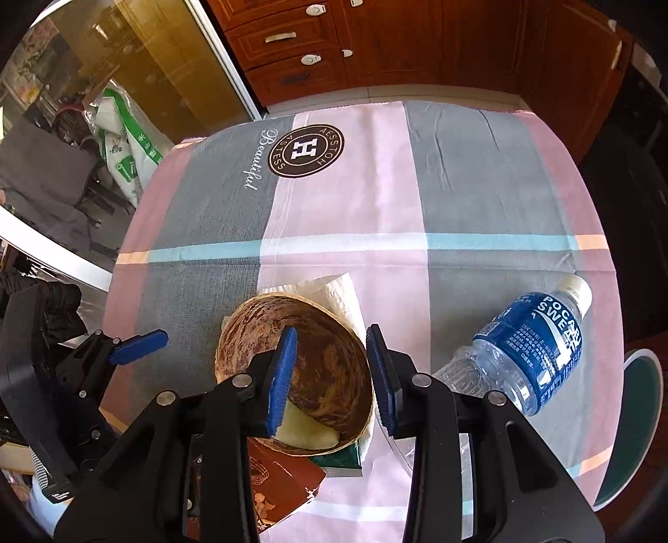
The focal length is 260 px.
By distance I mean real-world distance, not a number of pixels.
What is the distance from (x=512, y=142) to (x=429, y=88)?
93.5cm

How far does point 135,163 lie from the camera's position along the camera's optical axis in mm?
578

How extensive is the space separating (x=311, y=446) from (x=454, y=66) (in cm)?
122.1

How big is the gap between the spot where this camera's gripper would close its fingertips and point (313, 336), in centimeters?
3.3

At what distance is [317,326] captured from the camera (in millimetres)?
155

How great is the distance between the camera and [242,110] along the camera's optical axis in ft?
3.08

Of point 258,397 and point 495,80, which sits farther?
point 495,80

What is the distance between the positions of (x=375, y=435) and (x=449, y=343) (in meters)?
0.08

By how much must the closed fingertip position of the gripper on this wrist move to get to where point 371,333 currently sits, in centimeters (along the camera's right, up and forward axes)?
(1.7, 0.9, -2.2)

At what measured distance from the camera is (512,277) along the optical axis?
0.520ft

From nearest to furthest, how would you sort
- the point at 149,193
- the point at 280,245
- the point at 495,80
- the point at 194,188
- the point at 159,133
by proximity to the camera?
the point at 280,245
the point at 194,188
the point at 149,193
the point at 159,133
the point at 495,80

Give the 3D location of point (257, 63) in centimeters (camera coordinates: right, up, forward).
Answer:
(-29.3, 83.3, 76.2)

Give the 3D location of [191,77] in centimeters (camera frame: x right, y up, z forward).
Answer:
(-46.1, 63.7, 58.1)

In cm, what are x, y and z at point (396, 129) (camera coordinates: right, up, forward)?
(6.8, 14.4, 23.0)

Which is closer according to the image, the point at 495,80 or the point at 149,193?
the point at 149,193

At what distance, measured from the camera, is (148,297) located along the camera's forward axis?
0.739 feet

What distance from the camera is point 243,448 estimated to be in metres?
0.05

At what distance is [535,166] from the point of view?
185 millimetres

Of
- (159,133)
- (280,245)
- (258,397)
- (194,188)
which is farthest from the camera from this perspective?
(159,133)

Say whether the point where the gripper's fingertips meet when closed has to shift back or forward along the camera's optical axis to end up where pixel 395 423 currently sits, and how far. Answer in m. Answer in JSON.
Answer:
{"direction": "back", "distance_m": 0.066}

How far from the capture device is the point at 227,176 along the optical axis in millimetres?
258

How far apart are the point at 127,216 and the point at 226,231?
1342mm

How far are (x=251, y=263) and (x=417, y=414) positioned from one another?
17.7 centimetres

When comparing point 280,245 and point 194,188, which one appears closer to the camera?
point 280,245

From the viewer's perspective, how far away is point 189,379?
0.18 meters

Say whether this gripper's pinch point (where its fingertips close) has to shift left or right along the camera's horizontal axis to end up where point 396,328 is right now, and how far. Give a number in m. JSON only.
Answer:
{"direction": "right", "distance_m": 0.044}

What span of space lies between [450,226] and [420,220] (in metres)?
0.03
